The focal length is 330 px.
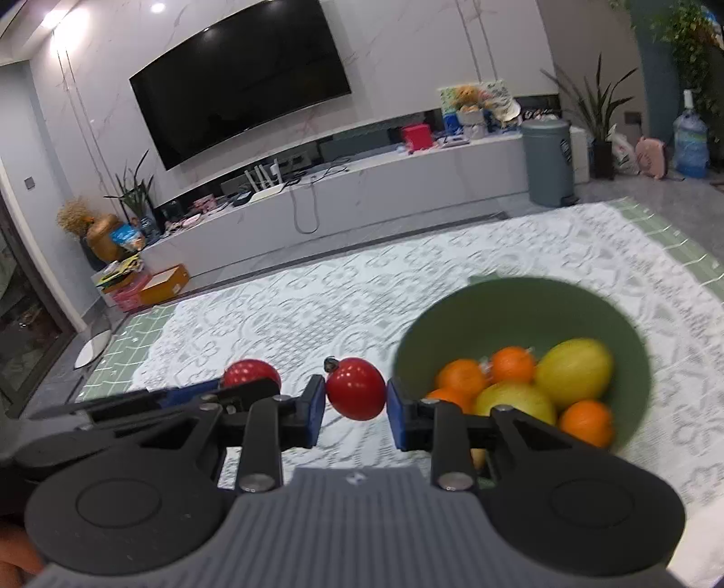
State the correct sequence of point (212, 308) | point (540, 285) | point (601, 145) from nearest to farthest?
point (540, 285) < point (212, 308) < point (601, 145)

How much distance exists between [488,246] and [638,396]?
365mm

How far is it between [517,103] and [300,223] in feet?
4.721

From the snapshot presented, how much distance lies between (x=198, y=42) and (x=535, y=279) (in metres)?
2.057

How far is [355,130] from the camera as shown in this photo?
5.806ft

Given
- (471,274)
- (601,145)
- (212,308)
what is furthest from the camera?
(601,145)

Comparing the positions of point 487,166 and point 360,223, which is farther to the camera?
point 360,223

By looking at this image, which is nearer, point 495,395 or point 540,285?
point 495,395

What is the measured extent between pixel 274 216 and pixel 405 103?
0.961 meters

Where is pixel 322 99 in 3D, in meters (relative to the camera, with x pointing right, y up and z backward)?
(-0.178, 1.076, -1.547)

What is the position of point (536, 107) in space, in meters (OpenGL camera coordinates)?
(1.051, 1.149, -1.533)

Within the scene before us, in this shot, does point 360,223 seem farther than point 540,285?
Yes

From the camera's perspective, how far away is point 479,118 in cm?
152.2

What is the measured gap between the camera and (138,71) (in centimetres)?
137.2

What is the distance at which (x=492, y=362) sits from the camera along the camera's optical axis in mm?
275

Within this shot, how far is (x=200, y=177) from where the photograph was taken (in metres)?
1.896

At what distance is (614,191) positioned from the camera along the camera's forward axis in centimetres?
135.1

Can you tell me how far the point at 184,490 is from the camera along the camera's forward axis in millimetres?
49

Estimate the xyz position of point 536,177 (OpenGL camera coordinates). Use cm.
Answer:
(87.1, 61.3, -139.2)

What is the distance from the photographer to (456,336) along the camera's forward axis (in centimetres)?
29.9

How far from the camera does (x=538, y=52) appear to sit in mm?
1319

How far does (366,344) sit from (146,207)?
2.261m

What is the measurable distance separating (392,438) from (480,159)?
161.8 cm
